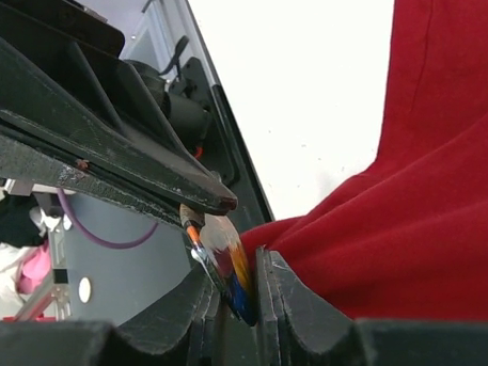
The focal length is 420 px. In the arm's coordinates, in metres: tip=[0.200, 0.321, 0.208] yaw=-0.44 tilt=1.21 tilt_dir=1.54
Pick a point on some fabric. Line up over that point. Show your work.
Fabric: at (462, 227)
Spot straight below the gripper: (437, 247)
Offset right in the image ≈ 0.015 m
Offset up in the image ≈ 0.012 m
Image right, in the arm's axes = (cos(yaw), sin(yaw)) = (cos(-0.44), sin(-0.44)) = (0.905, -0.426)
Image up, in the arm's axes = (-sin(yaw), cos(yaw)) = (0.426, 0.905)
Move = offset right · image right + offset up · image up = 0.015 · (0.905, -0.426) + 0.012 · (0.426, 0.905) = (0.019, 0.004) m
Goal = tip + move = (0.200, 0.321) + (0.019, 0.004) = (0.219, 0.325) m
Length of the move = √(0.019² + 0.004²) = 0.019 m
Already lined up (within 0.02 m)? 0.019 < 0.02, so yes
